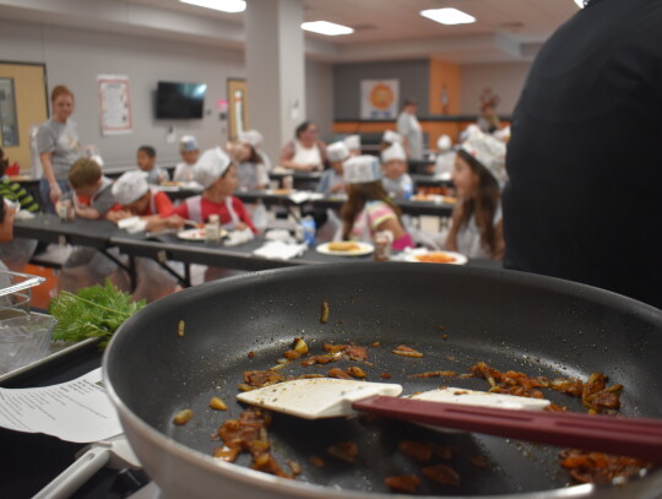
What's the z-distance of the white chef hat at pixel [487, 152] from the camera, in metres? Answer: About 3.509 m.
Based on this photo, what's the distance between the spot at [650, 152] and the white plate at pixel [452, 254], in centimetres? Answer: About 133.4 cm.
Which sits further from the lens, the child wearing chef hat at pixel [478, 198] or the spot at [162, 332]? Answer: The child wearing chef hat at pixel [478, 198].
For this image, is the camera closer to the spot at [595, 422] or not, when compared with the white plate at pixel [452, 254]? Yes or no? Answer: Yes.
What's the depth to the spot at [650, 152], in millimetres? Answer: About 1843 mm.
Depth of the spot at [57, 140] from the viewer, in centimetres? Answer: About 494.0 cm.
